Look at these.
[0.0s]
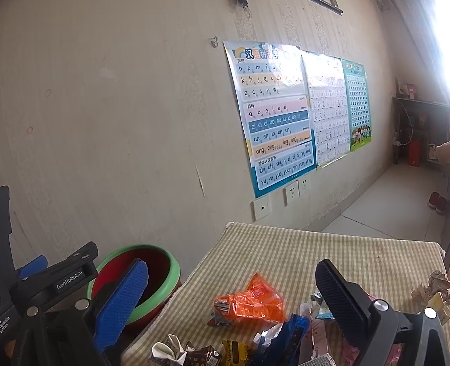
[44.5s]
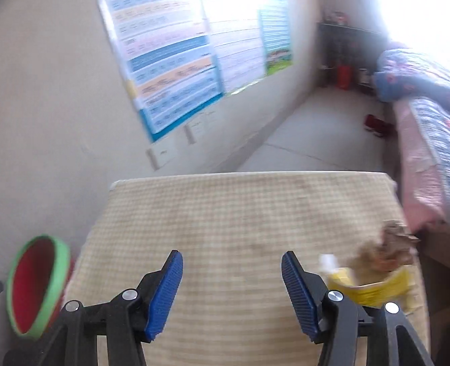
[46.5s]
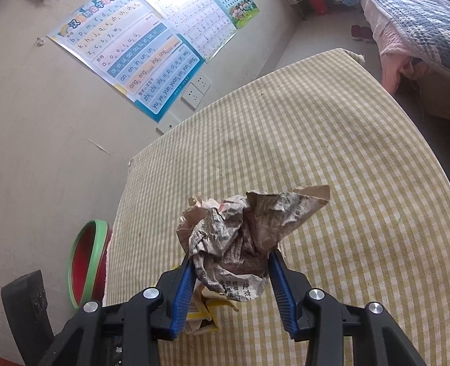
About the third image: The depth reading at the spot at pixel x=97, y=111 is 55.7cm.
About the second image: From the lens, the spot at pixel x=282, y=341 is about 16.1cm away.
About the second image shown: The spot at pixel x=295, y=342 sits 15.7cm from the camera.
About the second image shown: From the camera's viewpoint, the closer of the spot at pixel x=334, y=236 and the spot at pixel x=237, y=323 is the spot at pixel x=237, y=323.
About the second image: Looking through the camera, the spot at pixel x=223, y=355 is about 16.1cm away.
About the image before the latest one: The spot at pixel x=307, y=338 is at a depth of 15.7cm.
